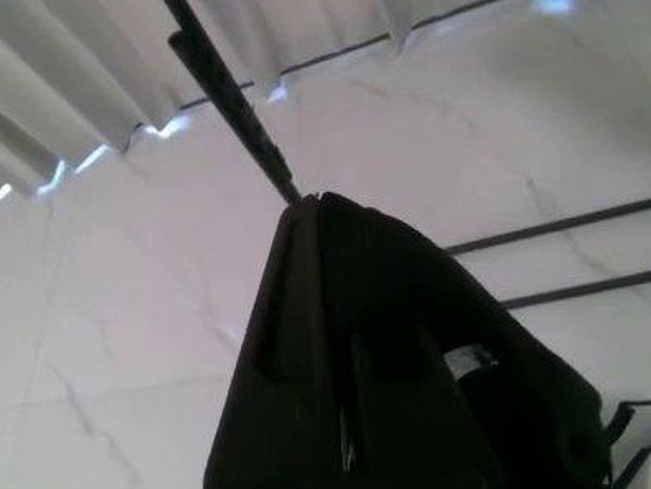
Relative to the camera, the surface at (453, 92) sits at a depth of 132 centimeters.
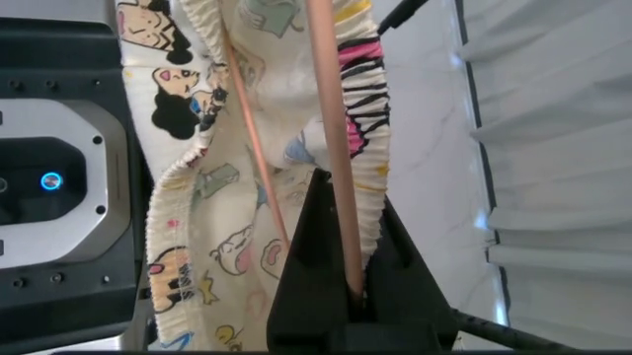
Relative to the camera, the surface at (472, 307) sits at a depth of 132 centimeters.
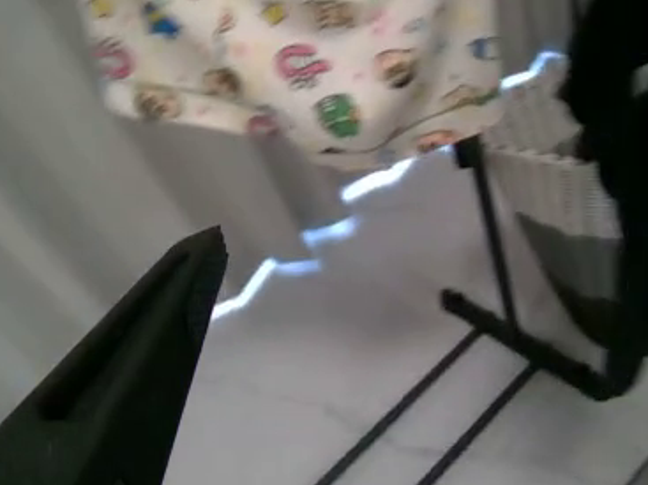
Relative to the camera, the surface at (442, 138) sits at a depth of 65 centimeters.
